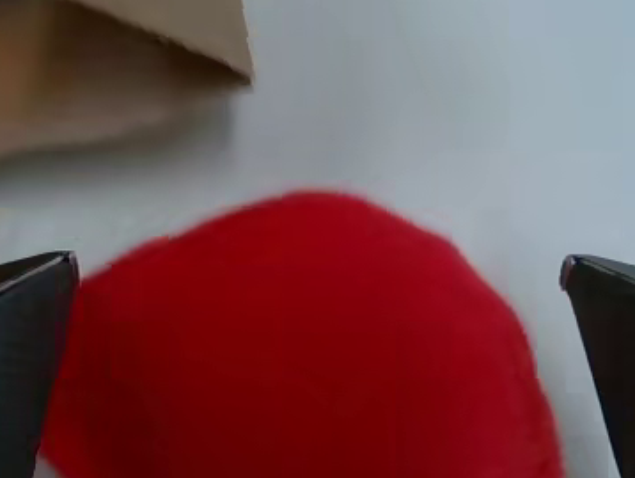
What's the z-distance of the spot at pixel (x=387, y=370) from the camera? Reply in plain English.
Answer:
The camera is 88 millimeters from the spot at pixel (x=387, y=370).
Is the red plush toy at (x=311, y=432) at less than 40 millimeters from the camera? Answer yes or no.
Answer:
no
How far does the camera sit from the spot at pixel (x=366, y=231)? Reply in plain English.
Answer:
Roughly 104 millimeters.
